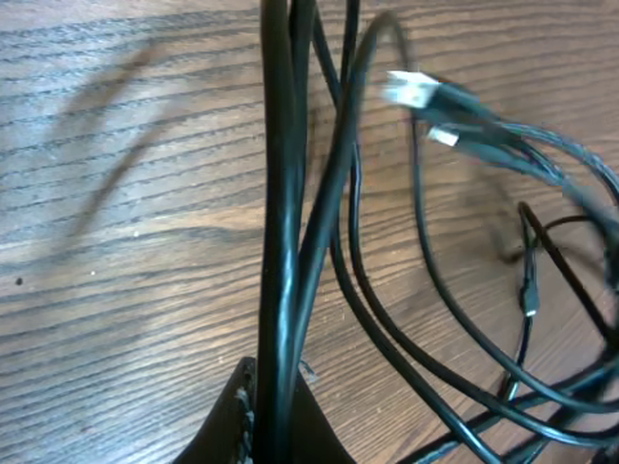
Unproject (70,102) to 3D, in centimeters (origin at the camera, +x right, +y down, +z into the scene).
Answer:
(-7.6, -4.1, 12.7)

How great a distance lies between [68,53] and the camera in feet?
0.412

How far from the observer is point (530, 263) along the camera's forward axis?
1.128 ft

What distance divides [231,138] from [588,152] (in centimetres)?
37.7

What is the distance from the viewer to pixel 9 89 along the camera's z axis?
11.7 centimetres

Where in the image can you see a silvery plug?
[413, 88]

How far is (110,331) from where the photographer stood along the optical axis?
14.2 cm

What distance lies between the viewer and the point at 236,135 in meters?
0.167

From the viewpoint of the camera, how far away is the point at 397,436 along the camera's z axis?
0.260 metres

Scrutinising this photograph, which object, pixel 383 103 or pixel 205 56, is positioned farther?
pixel 383 103

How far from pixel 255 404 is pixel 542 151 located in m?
0.342

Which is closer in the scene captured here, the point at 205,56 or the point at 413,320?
the point at 205,56

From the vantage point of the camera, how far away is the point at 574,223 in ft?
1.280

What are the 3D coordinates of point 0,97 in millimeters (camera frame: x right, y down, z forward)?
(-91, -40, 115)

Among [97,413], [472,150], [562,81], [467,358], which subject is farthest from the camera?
[562,81]

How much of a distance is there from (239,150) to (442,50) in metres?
0.152

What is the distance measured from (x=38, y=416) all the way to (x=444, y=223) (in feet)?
0.757

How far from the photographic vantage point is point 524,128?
1.049 ft
